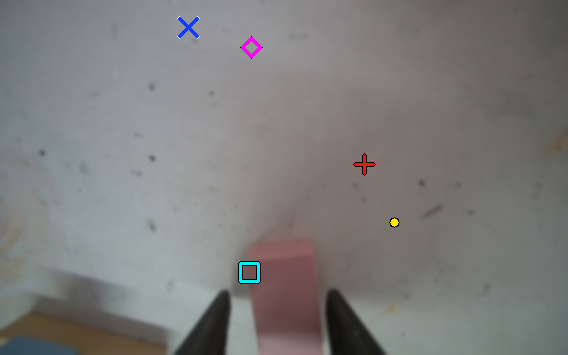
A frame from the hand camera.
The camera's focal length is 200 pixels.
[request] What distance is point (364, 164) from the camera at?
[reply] Roughly 0.091 m
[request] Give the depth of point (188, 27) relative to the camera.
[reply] Roughly 0.082 m
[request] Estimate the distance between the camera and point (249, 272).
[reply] Roughly 0.084 m
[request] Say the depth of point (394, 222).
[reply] Roughly 0.095 m
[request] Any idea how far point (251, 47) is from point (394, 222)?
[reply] Roughly 0.097 m
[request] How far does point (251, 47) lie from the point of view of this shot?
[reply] Roughly 0.083 m
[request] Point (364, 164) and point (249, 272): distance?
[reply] Roughly 0.068 m
